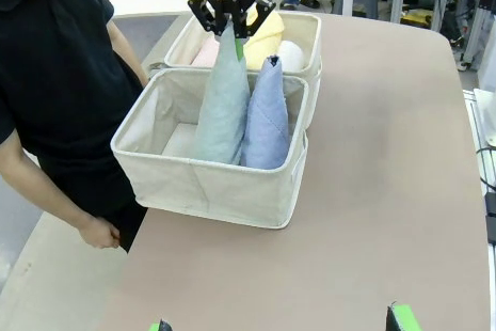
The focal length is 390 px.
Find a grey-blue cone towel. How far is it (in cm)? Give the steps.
Location: (268, 113)
Opposite edges: (248, 109), (288, 114)
Size in the image = sqrt((288 - 248)^2 + (114 - 109)^2) = 40 px
True size ≈ 6.4 cm
Depth = focal length * true size / size in the image = 390 * 6.4 / 40 = 62.4 cm
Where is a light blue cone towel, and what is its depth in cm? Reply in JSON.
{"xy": [223, 108], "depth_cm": 58.4}
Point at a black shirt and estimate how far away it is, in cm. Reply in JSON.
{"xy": [28, 49], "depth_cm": 54.0}
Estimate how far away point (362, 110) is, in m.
0.76
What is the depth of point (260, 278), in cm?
58.1
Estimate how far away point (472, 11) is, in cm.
197.4
